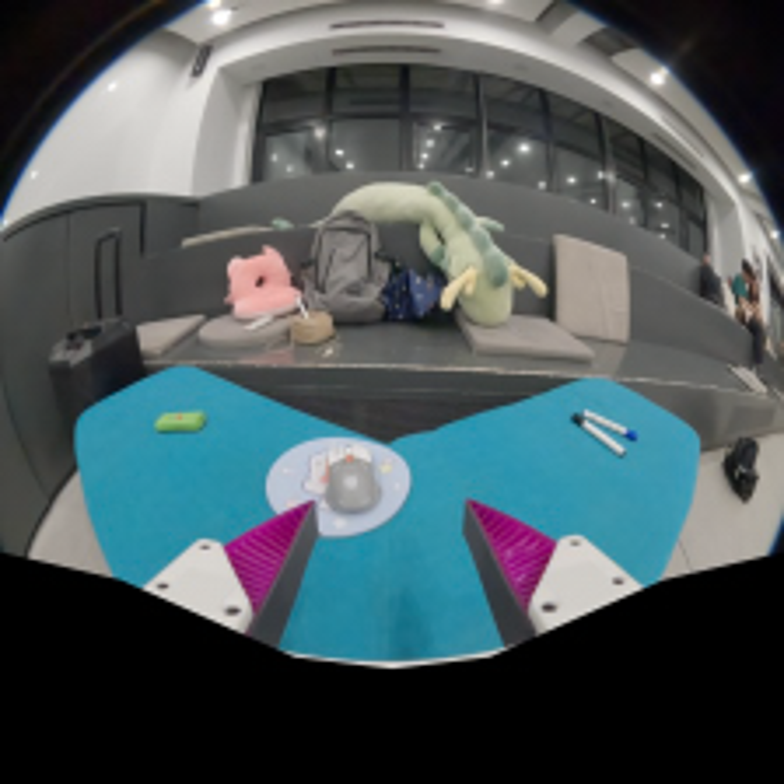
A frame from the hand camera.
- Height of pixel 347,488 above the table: 0.038 meters
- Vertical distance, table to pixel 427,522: 0.000 meters
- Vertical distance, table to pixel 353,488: 0.038 meters
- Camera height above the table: 0.293 meters
